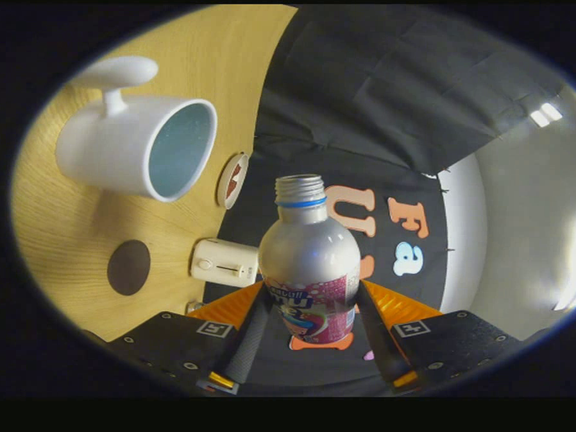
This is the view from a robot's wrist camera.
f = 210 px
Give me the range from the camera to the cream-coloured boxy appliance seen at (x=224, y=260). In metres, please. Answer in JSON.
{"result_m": 0.453}
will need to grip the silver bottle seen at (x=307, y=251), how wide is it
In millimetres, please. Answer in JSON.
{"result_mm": 59}
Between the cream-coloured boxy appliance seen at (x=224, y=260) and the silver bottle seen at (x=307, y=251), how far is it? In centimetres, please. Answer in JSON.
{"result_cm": 41.7}
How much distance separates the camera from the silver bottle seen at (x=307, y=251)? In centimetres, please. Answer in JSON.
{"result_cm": 10.5}
